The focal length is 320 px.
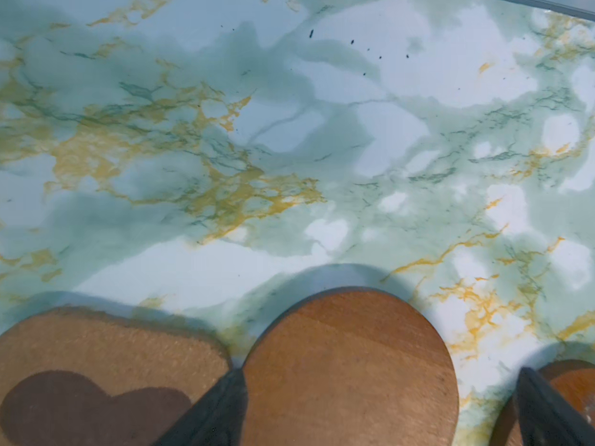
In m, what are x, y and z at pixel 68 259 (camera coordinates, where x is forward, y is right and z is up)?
(0.164, -0.091, -0.013)

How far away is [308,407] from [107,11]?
7.38 inches

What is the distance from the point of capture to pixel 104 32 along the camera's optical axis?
160mm

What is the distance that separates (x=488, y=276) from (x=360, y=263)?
7.4 centimetres

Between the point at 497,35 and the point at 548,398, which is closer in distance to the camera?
the point at 548,398

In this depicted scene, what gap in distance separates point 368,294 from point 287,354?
4.4 cm

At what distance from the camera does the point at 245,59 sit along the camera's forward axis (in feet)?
0.526

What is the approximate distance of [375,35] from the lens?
0.522 feet

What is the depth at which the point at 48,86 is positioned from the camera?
0.529 feet

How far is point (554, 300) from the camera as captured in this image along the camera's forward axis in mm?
163

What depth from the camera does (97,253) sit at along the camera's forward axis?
16.4cm

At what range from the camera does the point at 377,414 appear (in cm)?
15.5

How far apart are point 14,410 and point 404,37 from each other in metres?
0.226

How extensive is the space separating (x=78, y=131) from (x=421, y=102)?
158mm

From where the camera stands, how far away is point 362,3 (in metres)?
0.159

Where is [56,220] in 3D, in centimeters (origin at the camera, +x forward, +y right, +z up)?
(16.4, -9.6, 0.2)

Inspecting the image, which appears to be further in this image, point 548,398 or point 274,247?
point 274,247

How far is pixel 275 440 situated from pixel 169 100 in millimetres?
151

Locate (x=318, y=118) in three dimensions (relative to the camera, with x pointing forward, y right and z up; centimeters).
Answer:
(16.1, 1.2, 5.0)

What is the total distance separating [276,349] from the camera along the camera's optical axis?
15.5 cm
